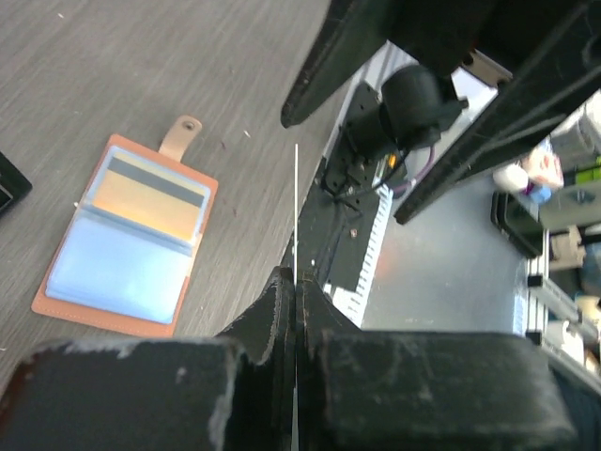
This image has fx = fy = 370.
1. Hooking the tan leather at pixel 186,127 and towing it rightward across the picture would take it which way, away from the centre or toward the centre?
Toward the centre
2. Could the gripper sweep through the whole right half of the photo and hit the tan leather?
No
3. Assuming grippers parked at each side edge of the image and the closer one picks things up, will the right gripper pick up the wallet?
No
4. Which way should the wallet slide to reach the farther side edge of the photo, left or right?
Right
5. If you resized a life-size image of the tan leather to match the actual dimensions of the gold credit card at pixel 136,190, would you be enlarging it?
Yes
